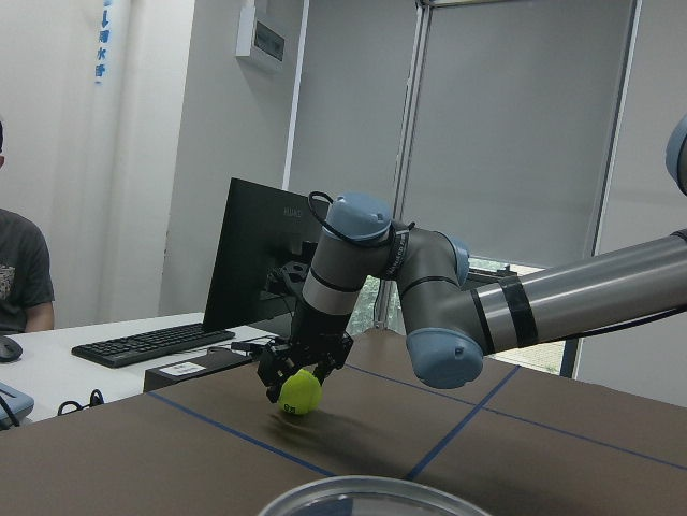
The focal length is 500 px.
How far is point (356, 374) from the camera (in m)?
0.959
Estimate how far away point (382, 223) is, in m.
0.580
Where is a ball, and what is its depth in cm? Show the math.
Pixel: (302, 391)
Edges: (284, 410), (316, 378)
Span in pixels = √((316 − 284)² + (410 − 378)²) = 45 px
Real span ≈ 6.4 cm
Distance = focal length × real span / span in pixels = 500 × 6.4 / 45 = 71.1 cm
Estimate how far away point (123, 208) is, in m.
2.303
